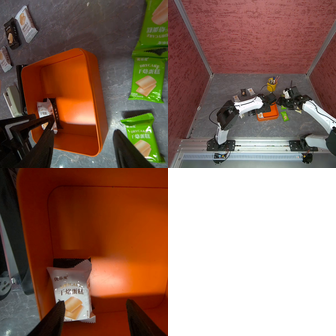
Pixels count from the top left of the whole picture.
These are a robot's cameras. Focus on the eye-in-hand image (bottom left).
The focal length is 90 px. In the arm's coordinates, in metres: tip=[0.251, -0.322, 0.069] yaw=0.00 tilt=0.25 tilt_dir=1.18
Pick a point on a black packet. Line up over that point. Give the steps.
Black packet: pixel (67, 262)
Spot straight below the gripper: (92, 277)
Gap right in the picture ≈ -0.035 m
Gap up in the picture ≈ 0.026 m
Picture right, in the arm's axes = (cos(yaw), sin(yaw)) = (cos(0.00), sin(0.00)) = (1.000, 0.000)
Picture up, in the arm's axes = (-sin(yaw), cos(yaw)) = (0.000, 1.000)
Move = gap right × picture right + gap up × picture up = -0.035 × (1.000, 0.000) + 0.026 × (0.000, 1.000) = (-0.035, 0.026) m
New position = tip + move = (0.251, -0.322) + (-0.035, 0.026) = (0.216, -0.296) m
Length of the move = √((-0.035)² + 0.026²) = 0.044 m
Already lined up (within 0.02 m)? 0.044 ≥ 0.02, so no
